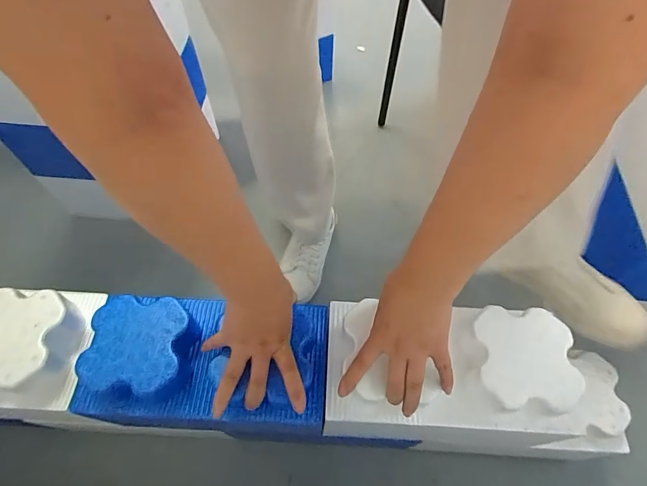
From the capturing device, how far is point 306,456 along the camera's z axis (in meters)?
0.708

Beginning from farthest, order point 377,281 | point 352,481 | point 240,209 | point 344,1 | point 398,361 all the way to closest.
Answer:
point 377,281 → point 344,1 → point 352,481 → point 398,361 → point 240,209

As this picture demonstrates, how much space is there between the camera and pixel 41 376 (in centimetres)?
46.7

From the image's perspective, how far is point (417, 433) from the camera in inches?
22.65

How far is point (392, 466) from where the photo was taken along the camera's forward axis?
707mm

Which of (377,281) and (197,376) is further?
(377,281)

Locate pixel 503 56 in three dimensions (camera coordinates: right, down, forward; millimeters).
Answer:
(110, -113, 240)

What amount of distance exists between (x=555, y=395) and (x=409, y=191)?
696mm

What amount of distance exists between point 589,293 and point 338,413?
1.271ft

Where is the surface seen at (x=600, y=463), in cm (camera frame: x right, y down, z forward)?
(53.0, 42.2, 75.5)

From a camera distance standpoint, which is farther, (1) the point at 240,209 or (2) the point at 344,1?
(2) the point at 344,1

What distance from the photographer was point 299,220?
0.817m

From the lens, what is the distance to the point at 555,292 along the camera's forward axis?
1.892ft

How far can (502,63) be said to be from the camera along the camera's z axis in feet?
0.793

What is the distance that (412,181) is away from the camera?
1.050m

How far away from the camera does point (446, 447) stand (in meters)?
0.602

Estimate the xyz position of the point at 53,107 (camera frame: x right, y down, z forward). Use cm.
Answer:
(-14.0, -7.0, 20.5)

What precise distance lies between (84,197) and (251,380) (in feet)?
2.331

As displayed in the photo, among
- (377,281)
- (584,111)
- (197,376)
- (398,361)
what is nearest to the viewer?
(584,111)

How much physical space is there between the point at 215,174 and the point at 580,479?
2.839 ft

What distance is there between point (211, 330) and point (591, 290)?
0.529 meters

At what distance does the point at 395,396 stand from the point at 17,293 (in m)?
0.475

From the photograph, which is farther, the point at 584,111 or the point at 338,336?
the point at 338,336
